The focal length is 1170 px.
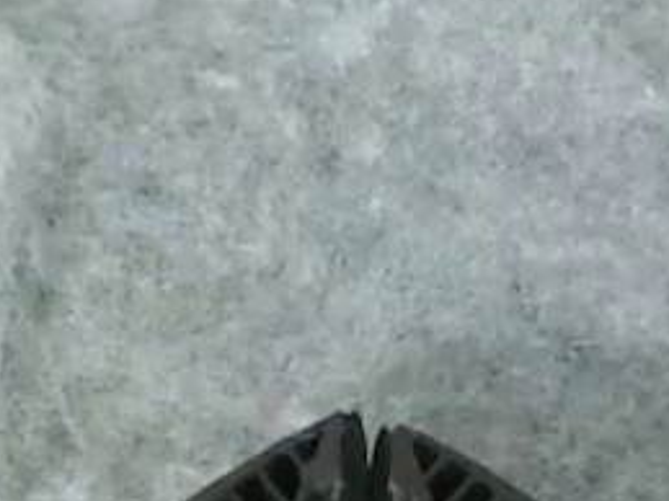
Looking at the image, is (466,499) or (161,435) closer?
(466,499)

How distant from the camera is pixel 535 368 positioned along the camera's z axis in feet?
0.53

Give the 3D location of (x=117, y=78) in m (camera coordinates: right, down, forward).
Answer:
(-0.031, -0.024, 0.170)

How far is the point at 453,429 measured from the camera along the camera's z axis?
0.16m

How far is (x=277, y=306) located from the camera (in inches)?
6.39

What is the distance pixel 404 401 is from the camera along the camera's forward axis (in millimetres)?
159

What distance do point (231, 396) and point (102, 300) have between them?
0.073ft

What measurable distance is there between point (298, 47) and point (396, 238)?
0.104ft

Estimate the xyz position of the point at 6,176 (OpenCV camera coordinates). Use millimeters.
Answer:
(-45, -10, 166)

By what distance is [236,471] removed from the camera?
119 mm

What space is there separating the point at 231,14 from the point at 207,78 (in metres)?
0.01

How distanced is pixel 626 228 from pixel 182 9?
72 millimetres

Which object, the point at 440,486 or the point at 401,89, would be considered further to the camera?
the point at 401,89

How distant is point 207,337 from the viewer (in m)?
0.16

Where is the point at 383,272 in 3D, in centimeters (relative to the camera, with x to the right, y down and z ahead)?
(0.7, 0.3, 16.3)

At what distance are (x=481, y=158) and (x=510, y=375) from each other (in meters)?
0.03

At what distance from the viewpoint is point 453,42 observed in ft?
0.56

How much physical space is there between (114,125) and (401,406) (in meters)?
0.06

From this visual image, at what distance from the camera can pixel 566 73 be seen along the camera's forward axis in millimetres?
170

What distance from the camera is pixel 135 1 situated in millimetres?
172

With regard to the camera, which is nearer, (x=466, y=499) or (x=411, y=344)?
(x=466, y=499)
